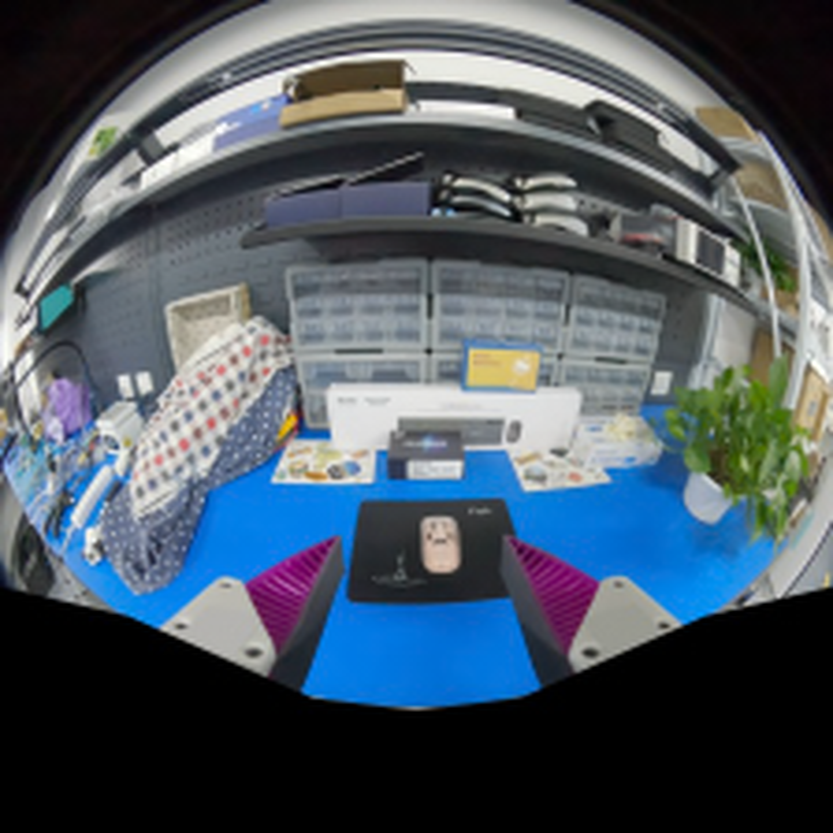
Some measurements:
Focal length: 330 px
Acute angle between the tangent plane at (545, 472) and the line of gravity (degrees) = 89
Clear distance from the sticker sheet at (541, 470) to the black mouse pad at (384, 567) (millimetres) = 80
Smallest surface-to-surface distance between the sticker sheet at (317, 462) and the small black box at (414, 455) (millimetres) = 34
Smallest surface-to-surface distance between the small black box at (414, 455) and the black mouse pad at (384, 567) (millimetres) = 68
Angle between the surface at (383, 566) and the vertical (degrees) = 90
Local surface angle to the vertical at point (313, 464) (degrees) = 88
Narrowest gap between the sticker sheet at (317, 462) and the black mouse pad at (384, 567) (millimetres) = 76
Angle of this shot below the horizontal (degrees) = 30
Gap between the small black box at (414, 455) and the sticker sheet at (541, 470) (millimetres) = 120
